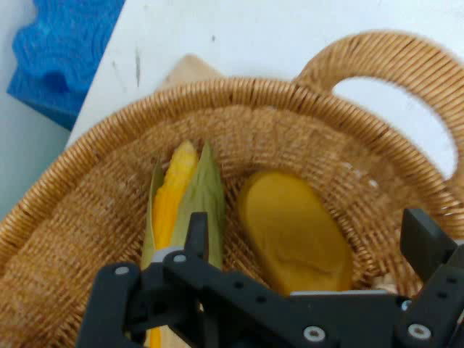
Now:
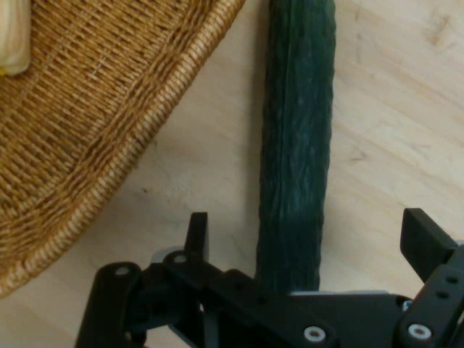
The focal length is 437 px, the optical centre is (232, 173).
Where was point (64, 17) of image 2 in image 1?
out of view
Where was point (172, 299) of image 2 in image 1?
moved
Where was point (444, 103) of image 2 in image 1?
out of view
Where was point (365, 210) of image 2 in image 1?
out of view
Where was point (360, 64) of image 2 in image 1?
out of view
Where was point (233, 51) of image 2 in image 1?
out of view
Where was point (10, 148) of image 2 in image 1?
out of view
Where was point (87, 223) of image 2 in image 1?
out of view
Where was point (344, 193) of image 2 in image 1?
out of view
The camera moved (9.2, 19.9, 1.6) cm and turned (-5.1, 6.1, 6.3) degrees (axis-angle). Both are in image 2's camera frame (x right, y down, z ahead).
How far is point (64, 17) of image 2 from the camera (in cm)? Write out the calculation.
In image 1: out of view, so can't triangulate
Estimated depth ≈ 27.7 cm
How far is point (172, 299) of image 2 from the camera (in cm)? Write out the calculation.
In image 1: it moved, so can't triangulate
Estimated depth ≈ 13.4 cm
